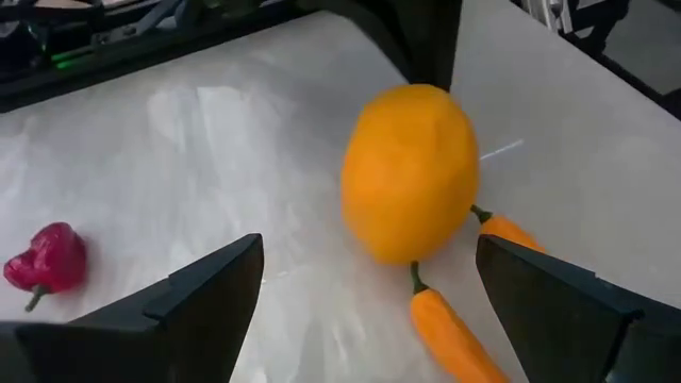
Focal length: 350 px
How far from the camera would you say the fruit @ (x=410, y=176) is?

4.6 inches

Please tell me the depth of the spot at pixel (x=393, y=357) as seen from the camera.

5.1 inches

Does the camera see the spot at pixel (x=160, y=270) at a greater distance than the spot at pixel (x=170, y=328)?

Yes

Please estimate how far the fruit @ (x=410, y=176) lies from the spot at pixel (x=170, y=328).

3.3 inches

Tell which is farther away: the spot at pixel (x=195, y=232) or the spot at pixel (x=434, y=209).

The spot at pixel (x=195, y=232)

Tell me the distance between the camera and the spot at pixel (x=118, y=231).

6.9 inches

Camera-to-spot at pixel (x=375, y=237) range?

5.0 inches

